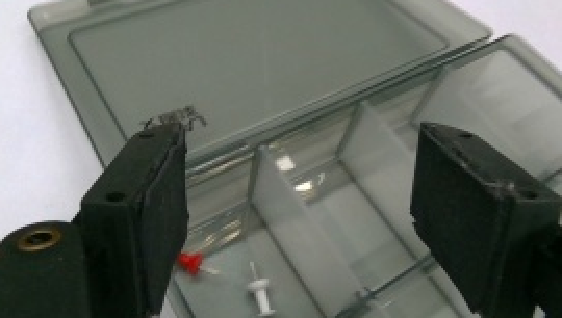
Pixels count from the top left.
Q1. Give me the range from the camera to the red pushpin at pixel x=190, y=265.
A1. 176 millimeters

Q2. Tell me how far it is between the white pushpin at pixel x=261, y=296 and the red pushpin at pixel x=190, y=265.
A2. 30 millimeters

Q3. What's the z-distance of the spot at pixel x=146, y=229 from the camera?
A3. 76 millimeters

